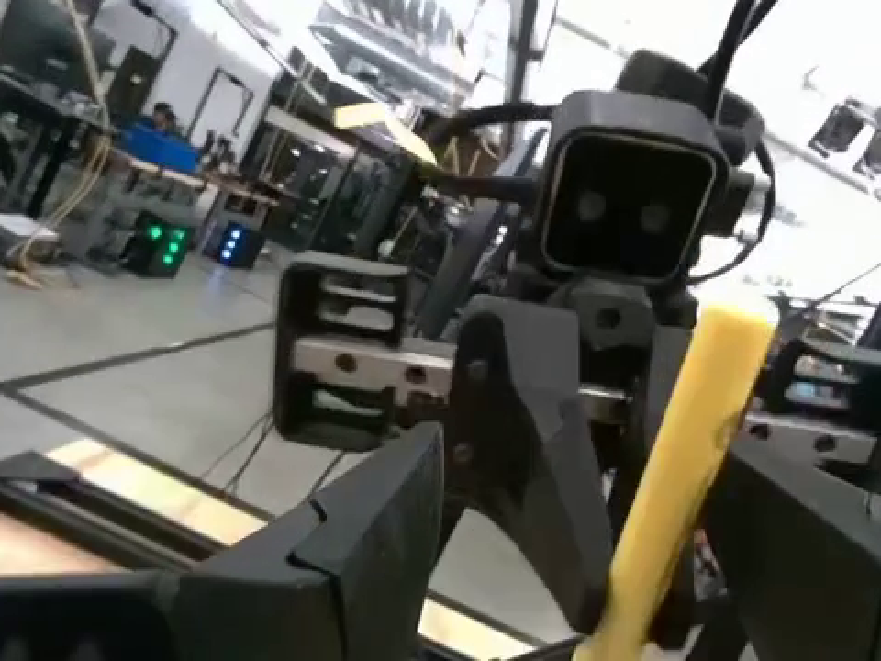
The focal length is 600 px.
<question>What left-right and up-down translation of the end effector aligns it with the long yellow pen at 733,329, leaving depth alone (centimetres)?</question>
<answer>1.9 right; 3.0 up</answer>
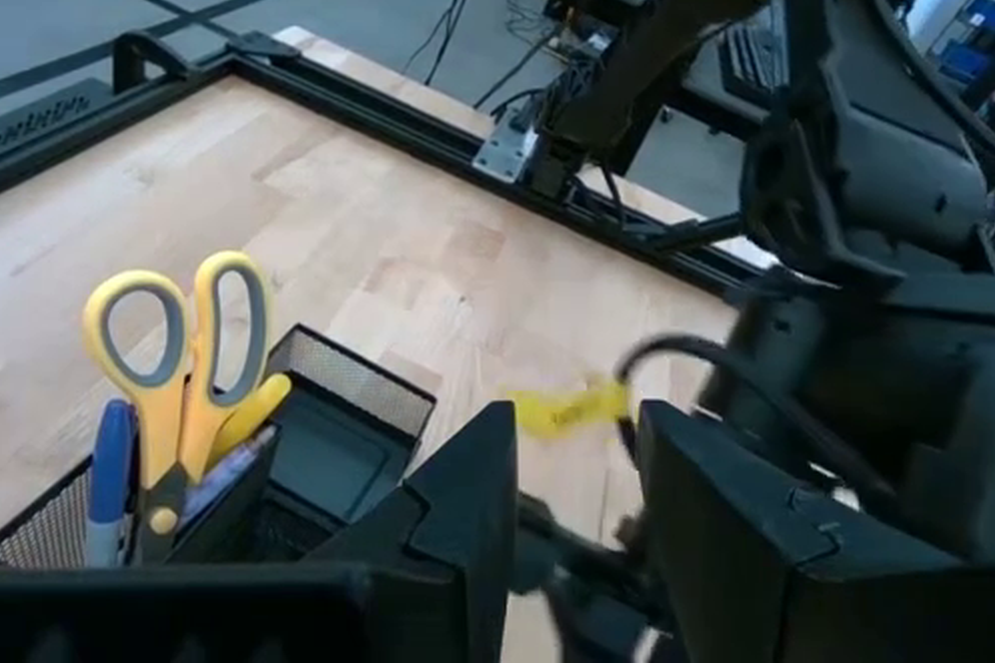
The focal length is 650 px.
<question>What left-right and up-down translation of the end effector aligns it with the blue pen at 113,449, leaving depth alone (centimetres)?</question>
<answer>16.5 left; 8.1 down</answer>
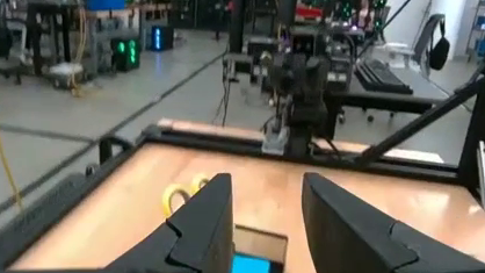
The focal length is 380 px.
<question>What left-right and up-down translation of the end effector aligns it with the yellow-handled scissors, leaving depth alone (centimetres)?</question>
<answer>6.8 left; 14.5 down</answer>
